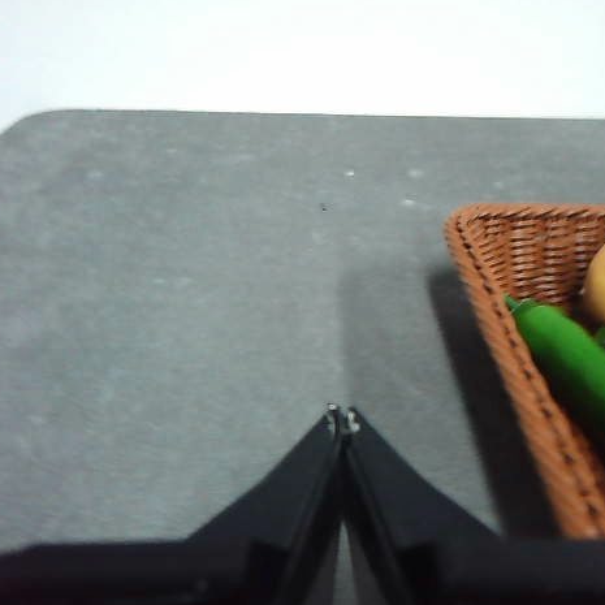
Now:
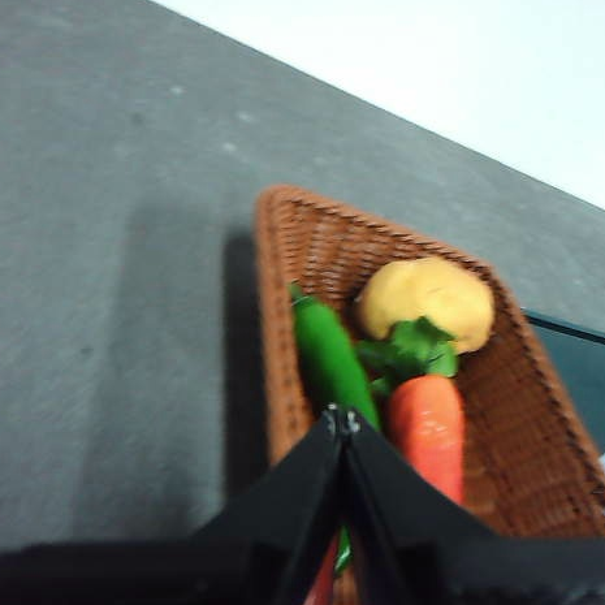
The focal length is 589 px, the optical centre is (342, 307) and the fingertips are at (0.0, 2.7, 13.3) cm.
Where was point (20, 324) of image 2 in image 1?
[272, 393]
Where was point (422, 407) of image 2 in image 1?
out of view
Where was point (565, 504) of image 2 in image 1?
out of view
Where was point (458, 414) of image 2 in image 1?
out of view
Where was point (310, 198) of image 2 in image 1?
[496, 209]
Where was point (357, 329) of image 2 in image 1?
[592, 322]
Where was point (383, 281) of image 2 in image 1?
[604, 262]
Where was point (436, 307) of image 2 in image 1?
out of view
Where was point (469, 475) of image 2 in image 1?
out of view
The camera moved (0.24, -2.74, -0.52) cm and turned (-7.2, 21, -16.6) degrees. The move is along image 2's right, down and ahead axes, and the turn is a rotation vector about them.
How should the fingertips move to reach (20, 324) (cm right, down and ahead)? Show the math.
Match in image 1: (272, 393)
Lens distortion: small
Without the rotation = (272, 393) rotated by (7.2, -21, 16.6) degrees = (22, 264)
Disparity in y = 264 − 324 = -60 px
Pixels from centre = 264 − 307 = -43 px
Depth = (focal length × move down − pixels from centre × move ahead) / disparity = (589 × (-2.74) − (-43) × (-0.52)) / (-60) = (-1613.86 − 22.36) / (-60) = -1636.22 / (-60) = 27.3 cm
Right of the camera = (x − centre x) × depth / focal length = (20 − 342) × 27.3 / 589 = -14.9 cm
Down from the camera = (y − centre y) × depth / focal length = (324 − 307) × 27.3 / 589 = 0.8 cm
From the fingertips = (right, down, depth) − fingertips = (-14.9, 0.8, 27.3) − (0.0, 2.7, 13.3) = (-14.9, -1.9, 14.0) cm
Is that point where the fingertips would close? no
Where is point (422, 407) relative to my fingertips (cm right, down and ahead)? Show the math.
Match in image 1: out of view, so can't triangulate
Estimated depth ≈ 30.8 cm
Right of the camera = (x − centre x) × depth / focal length = (422 − 342) × 30.8 / 589 = 4.2 cm
Down from the camera = (y − centre y) × depth / focal length = (407 − 307) × 30.8 / 589 = 5.2 cm
From the fingertips = (right, down, depth) − fingertips = (4.2, 5.2, 30.8) − (0.0, 2.7, 13.3) = (4.2, 2.5, 17.5) cm
Is that point where the fingertips would close? no
